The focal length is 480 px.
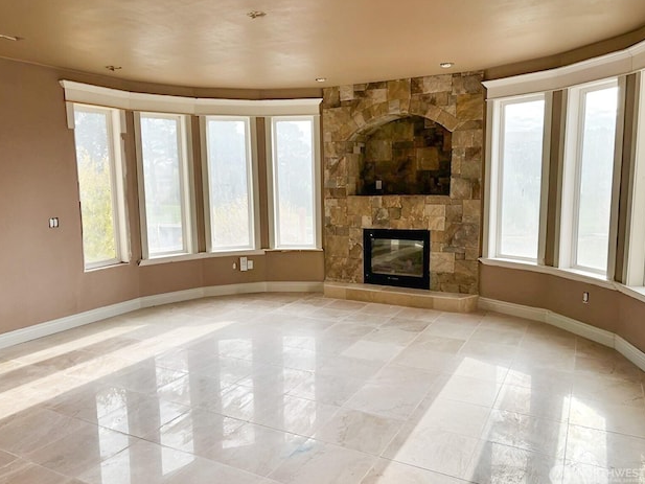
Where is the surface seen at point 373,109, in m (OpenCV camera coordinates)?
(0.67, -1.74, 6.30)

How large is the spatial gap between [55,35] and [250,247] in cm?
362

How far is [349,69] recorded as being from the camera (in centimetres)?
540

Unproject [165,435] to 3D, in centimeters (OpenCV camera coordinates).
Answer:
(-100, 123, 306)

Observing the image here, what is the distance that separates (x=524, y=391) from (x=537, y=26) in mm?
2904

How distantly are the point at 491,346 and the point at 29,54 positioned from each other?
16.9 ft

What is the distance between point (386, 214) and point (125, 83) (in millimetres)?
3614

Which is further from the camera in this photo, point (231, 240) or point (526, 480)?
point (231, 240)

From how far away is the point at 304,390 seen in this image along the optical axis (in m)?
3.69

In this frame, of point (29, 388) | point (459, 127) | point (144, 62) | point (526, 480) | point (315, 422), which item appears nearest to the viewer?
point (526, 480)

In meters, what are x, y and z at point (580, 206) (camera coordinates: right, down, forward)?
(2.62, -0.36, 4.88)

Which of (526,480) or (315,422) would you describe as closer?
(526,480)

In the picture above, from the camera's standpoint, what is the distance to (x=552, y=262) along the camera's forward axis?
5.16 m

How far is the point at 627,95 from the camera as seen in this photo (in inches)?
165

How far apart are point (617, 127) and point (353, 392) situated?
3297 millimetres

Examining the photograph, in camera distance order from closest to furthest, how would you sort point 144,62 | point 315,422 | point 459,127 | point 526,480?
point 526,480
point 315,422
point 144,62
point 459,127

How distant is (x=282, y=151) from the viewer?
266 inches

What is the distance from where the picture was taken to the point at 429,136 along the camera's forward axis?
6.45m

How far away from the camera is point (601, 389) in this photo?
11.9ft

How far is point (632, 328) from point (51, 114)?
596 cm

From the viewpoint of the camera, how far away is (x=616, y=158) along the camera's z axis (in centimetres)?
434

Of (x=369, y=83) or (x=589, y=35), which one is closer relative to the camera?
(x=589, y=35)

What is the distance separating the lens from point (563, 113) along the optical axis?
4887mm
